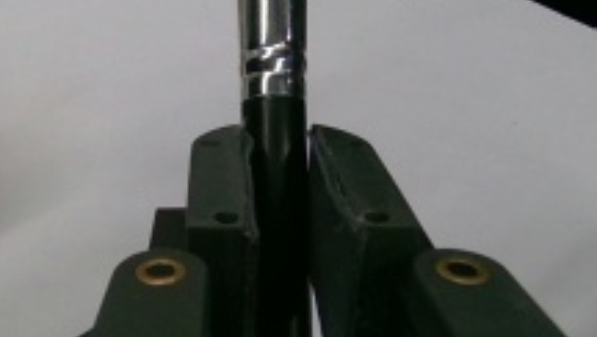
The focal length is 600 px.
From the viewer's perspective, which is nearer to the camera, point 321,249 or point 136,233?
point 321,249

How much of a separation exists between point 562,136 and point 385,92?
0.098 m

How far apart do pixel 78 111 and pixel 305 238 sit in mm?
253

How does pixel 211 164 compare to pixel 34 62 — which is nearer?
pixel 211 164

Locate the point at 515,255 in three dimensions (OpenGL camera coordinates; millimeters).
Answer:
(94, -38, -280)

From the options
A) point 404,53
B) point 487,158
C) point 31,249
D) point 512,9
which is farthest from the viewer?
point 512,9

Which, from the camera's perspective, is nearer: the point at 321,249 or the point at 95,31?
the point at 321,249

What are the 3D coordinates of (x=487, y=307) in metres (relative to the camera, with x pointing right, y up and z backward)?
(0.019, -0.014, -0.065)

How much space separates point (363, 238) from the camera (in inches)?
2.95

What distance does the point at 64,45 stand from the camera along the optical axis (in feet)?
1.159

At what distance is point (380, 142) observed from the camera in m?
0.325

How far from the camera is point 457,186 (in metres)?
0.308

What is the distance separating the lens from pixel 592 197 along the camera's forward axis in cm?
31.6

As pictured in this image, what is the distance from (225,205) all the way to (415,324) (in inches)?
1.05

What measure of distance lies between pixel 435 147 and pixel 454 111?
38mm

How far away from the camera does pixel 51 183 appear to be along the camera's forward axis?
0.270 m

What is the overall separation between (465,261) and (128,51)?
0.321 meters

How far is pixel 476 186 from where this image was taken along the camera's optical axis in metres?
0.310

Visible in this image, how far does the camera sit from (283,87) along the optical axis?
0.300ft

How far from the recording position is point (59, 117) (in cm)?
30.5

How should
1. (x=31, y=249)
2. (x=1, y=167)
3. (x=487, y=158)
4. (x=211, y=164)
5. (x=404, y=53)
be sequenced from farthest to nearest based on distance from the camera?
1. (x=404, y=53)
2. (x=487, y=158)
3. (x=1, y=167)
4. (x=31, y=249)
5. (x=211, y=164)

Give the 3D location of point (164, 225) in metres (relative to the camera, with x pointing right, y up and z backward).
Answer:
(-0.019, -0.008, -0.085)

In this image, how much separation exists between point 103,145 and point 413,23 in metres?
0.237
